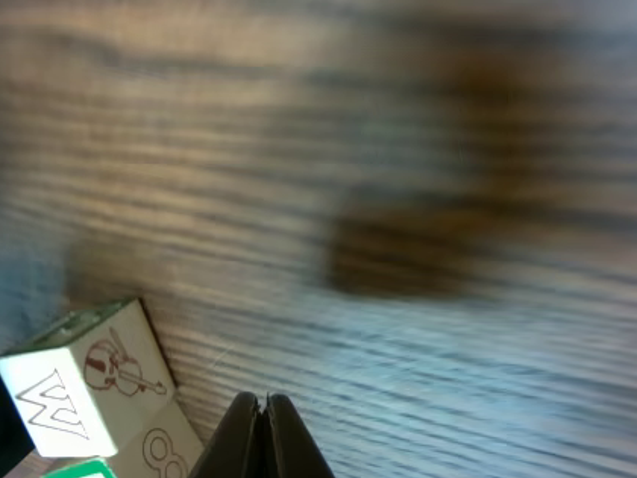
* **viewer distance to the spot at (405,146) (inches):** 3.9
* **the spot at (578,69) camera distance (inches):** 3.4
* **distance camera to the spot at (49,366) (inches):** 4.3
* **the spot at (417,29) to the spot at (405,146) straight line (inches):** 0.8
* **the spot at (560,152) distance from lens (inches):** 3.6
